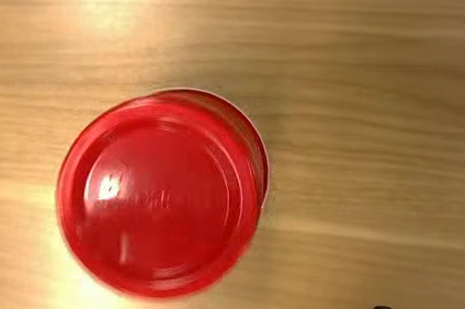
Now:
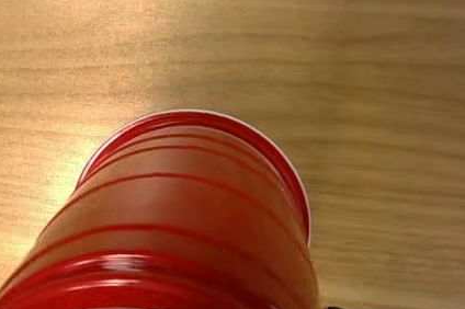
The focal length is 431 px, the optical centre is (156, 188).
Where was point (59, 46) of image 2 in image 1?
[106, 51]
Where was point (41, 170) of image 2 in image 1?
hidden
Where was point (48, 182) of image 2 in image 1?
hidden
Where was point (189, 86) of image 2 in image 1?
[195, 77]
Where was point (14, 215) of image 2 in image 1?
hidden
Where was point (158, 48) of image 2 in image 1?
[174, 52]
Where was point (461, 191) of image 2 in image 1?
[382, 149]
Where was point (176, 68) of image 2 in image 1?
[186, 66]
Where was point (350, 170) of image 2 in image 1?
[306, 135]
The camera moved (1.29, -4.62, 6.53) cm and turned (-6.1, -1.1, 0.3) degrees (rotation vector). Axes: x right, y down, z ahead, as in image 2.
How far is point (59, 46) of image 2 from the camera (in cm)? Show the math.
Match in image 1: (106, 51)
Lens distortion: small
With the camera's turn undone = (106, 51) rotated by (6.1, 1.1, -0.3) degrees = (112, -1)
Disparity in x = 112 − 59 = 53 px
Pixels from centre = 112 − 156 = -44 px
Depth = (focal length × move right − pixels from centre × move ahead) / disparity = (431 × 1.29 − (-44) × 6.53) / 53 = (555.99 − (-287.32)) / 53 = 843.31 / 53 = 15.9 cm
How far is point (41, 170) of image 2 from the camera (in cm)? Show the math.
Match in image 1: hidden, so can't triangulate
Estimated depth ≈ 17.4 cm
